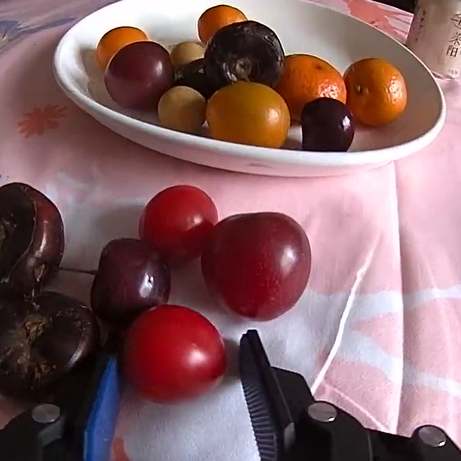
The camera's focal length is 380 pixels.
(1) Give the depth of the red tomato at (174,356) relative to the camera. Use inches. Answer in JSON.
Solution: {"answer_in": 4}
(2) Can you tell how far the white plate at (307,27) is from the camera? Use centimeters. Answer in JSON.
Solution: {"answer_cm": 28}
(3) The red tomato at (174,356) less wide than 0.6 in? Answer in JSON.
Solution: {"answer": false}
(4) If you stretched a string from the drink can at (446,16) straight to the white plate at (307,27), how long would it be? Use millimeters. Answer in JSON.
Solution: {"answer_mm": 141}
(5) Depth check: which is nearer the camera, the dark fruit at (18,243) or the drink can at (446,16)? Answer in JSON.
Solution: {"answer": "dark fruit"}
